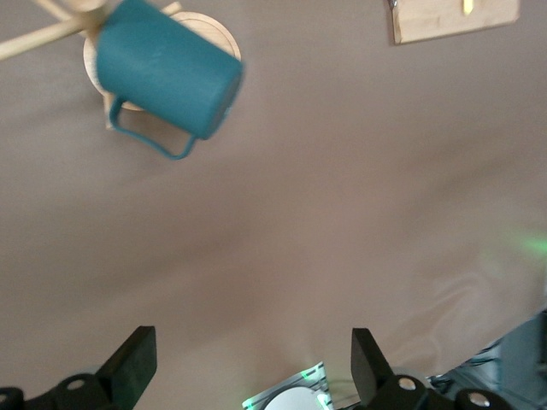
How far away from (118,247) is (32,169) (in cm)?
16.0

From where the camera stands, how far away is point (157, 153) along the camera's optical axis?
0.513 metres

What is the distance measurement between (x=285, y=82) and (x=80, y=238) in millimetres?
411

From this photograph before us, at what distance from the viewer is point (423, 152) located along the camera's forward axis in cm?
72.1

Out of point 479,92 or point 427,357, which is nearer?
point 479,92

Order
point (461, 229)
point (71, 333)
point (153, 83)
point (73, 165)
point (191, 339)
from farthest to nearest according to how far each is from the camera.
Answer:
point (461, 229), point (191, 339), point (71, 333), point (73, 165), point (153, 83)

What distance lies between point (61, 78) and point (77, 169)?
0.124m

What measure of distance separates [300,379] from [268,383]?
3.05 inches

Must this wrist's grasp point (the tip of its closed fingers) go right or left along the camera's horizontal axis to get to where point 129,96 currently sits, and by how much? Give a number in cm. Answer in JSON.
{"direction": "left", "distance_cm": 11.4}

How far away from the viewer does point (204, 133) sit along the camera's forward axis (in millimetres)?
302

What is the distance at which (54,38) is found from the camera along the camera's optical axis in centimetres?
24.6

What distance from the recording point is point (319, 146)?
2.030 ft

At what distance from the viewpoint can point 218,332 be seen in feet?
2.058

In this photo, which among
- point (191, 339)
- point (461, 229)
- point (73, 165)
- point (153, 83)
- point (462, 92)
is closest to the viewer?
point (153, 83)

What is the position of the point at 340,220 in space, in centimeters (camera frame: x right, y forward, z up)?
(13.1, 67.7, -2.5)

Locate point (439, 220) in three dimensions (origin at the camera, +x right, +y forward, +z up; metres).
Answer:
(0.393, 0.792, -0.029)

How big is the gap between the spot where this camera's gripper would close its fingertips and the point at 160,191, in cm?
41.3

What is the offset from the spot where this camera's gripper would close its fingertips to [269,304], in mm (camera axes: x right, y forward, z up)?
(-3, 493, -128)

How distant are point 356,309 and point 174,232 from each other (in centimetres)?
44.9

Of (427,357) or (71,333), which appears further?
(427,357)

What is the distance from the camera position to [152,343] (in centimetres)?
14.4

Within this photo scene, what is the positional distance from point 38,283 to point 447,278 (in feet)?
2.887

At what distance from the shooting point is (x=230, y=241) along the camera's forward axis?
59.3 cm

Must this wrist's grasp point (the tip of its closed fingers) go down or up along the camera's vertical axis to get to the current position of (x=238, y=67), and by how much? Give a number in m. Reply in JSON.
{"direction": "up", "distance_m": 0.185}

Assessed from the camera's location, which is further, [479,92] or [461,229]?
[461,229]

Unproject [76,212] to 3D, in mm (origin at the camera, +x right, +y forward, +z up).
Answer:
(-296, 487, -5)

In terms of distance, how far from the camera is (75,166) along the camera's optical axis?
474mm
